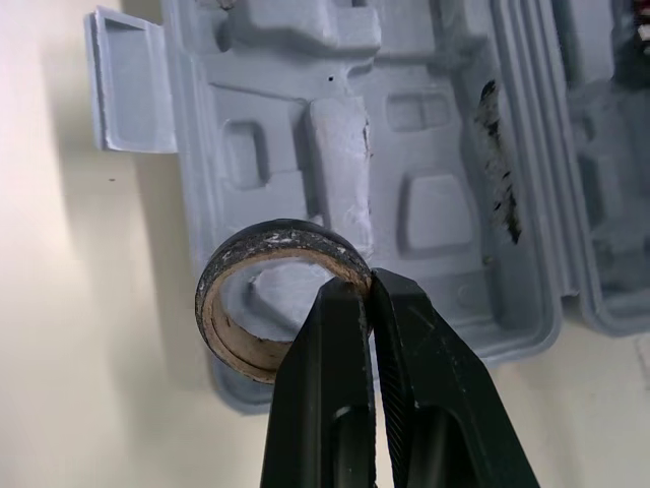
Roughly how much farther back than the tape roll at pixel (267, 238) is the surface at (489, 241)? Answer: Approx. 61 mm.
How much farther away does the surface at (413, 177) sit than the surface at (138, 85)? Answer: Approx. 33 mm.
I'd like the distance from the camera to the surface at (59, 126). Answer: Approx. 130 mm.
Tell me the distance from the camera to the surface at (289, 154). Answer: Approx. 140 mm.
